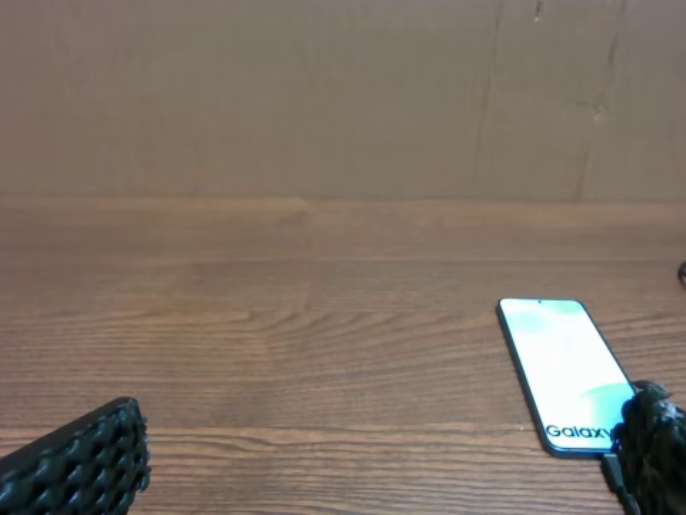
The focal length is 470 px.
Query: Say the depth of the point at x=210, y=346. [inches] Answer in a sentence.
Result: From the viewpoint of this photo, the point at x=210, y=346 is 14.5 in away.
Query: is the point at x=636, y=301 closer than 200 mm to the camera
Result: no
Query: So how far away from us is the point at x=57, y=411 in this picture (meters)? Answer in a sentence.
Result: The depth of the point at x=57, y=411 is 0.316 m.
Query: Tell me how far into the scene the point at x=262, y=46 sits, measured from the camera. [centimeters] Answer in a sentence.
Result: The camera sees the point at x=262, y=46 at a depth of 54.1 cm.
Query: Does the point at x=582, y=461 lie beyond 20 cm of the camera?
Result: yes
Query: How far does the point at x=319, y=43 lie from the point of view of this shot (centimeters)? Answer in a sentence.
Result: Relative to the camera, the point at x=319, y=43 sits at a depth of 53.8 cm.
